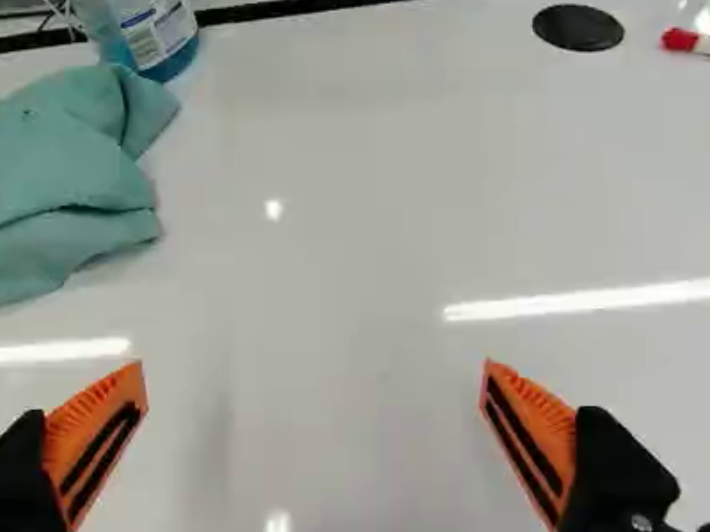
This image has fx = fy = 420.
Guess how far the surface at <132, 110> is from the lens. Use a full sentence. Looking through the camera, the surface at <132, 110> is about 37.2 cm away.
Depth of the surface at <412, 133> from the viewer? Use a full sentence. From where the picture was taken, the surface at <412, 133> is about 39.2 cm away.
i need the depth for the surface at <393, 45>
Use a full sentence. Relative to the camera, the surface at <393, 45> sits at a depth of 46.8 cm.
Say the depth of the surface at <634, 272>. Use a full sentence. The surface at <634, 272> appears at a camera distance of 31.6 cm.
What distance separates the surface at <393, 62> from the camera? Use a full sentence. Relative to the camera, the surface at <393, 62> sits at a depth of 45.0 cm.
Measure the surface at <412, 133> to the surface at <393, 45>, straight line. Use a full sentence. A straight line from the surface at <412, 133> to the surface at <393, 45> would be 14.1 cm long.
Range to the surface at <164, 201>? Use a full sentence. In camera coordinates, the surface at <164, 201> has a depth of 34.3 cm.
